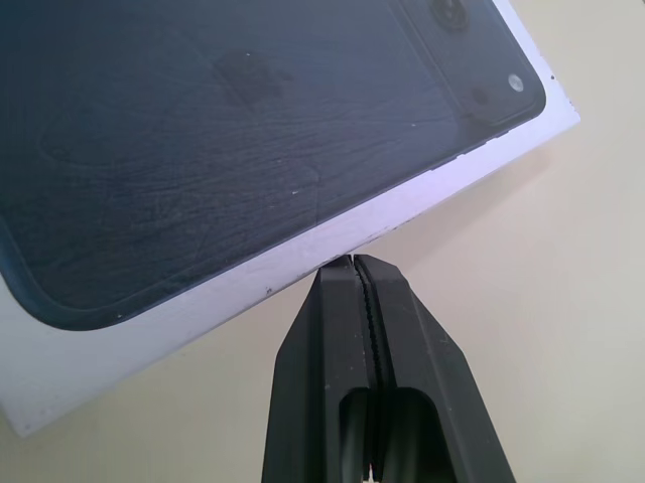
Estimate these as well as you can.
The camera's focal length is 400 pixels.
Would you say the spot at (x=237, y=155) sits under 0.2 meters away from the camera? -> Yep.
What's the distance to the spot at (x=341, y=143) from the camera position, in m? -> 0.103
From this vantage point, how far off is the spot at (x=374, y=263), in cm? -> 9.7
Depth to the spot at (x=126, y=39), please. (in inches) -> 3.5
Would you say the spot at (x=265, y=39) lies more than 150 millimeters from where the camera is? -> Nope.
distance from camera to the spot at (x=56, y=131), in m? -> 0.083
